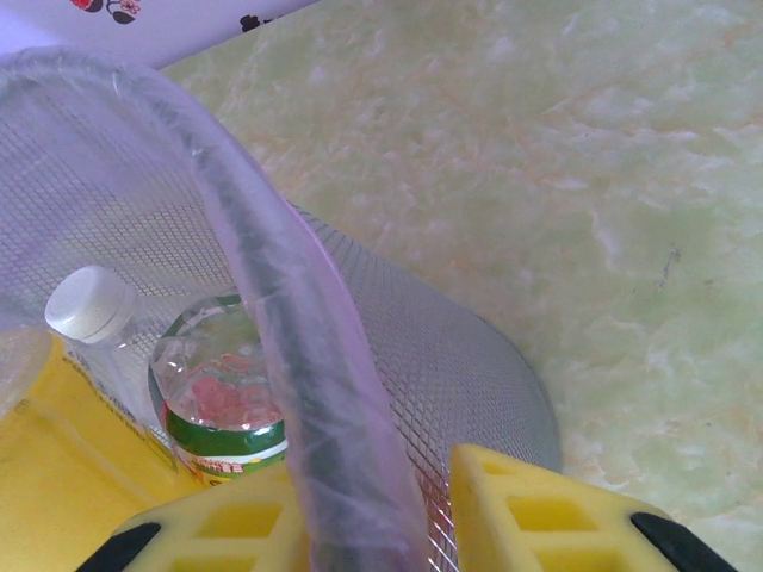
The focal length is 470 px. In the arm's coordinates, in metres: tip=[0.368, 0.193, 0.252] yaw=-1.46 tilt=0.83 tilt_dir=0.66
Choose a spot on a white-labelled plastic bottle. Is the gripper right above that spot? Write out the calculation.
White-labelled plastic bottle: pixel (93, 309)
Going straight down, the gripper lands at: (577, 420)
Offset right in the picture ~ -0.149 m
Offset up in the picture ~ 0.053 m
Picture right, in the arm's axes = (cos(yaw), sin(yaw)) = (cos(-1.46), sin(-1.46)) = (0.111, -0.994)
Picture up, in the arm's axes = (-sin(yaw), cos(yaw)) = (0.994, 0.111)
Move = offset right * picture right + offset up * picture up = -0.149 * (0.111, -0.994) + 0.053 * (0.994, 0.111) = (0.036, 0.154) m
Target = tip + move = (0.368, 0.193) + (0.036, 0.154) = (0.404, 0.347) m
Distance to move = sqrt(0.036**2 + 0.154**2) = 0.158 m
Lined up (within 0.02 m)? 0.158 >= 0.02, so no
